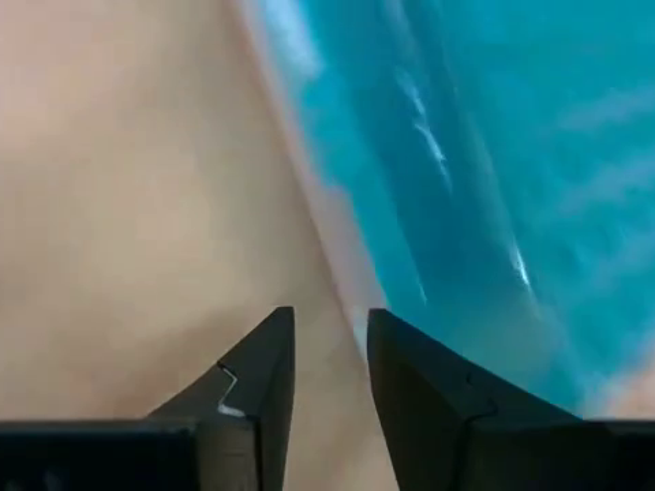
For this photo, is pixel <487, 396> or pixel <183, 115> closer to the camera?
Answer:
pixel <487, 396>
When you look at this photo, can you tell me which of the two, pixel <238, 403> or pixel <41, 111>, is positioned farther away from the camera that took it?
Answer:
pixel <41, 111>
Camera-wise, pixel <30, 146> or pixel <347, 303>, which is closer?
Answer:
pixel <30, 146>
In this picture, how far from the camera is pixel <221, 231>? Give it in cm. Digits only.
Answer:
13.0
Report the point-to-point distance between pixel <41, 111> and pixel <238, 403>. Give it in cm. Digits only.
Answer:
9.9
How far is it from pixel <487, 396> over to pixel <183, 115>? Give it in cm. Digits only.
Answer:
11.2
